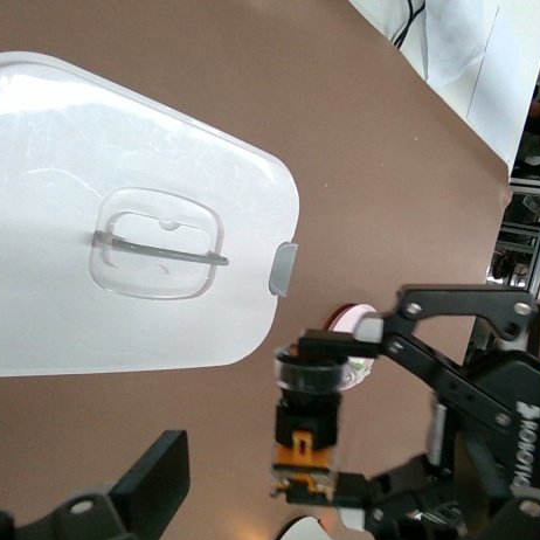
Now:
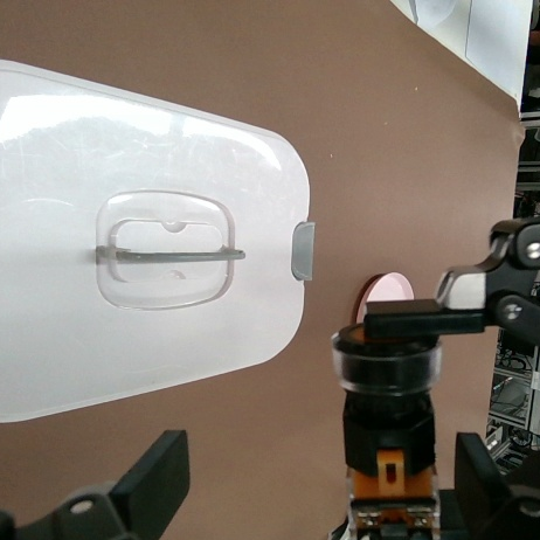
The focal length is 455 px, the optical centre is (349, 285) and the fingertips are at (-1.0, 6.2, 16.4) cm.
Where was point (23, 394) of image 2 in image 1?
[6, 353]
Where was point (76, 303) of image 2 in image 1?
[67, 279]
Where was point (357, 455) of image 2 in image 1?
[282, 433]
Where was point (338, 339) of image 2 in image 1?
[280, 352]
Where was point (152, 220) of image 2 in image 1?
[150, 216]
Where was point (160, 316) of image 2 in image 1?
[141, 304]
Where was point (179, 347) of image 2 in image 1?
[152, 336]
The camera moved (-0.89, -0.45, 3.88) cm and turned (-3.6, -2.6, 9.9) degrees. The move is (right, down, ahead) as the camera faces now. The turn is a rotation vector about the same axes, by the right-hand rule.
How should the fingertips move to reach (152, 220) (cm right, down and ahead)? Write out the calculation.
Match in image 1: (150, 216)
Lens distortion: small
Without the rotation = (150, 216) rotated by (3.6, 2.6, -9.9) degrees = (161, 222)
Parallax in x = 161 - 152 = 9 px, too small to triangulate
Depth by eye ~ 35.9 cm
Right of the camera ~ -15.7 cm
Down from the camera ~ -5.2 cm
From the fingertips = (right, down, depth) - fingertips = (-15.7, -5.2, 35.9) - (-1.0, 6.2, 16.4) = (-14.7, -11.4, 19.5) cm
Is that point where the fingertips would close? no
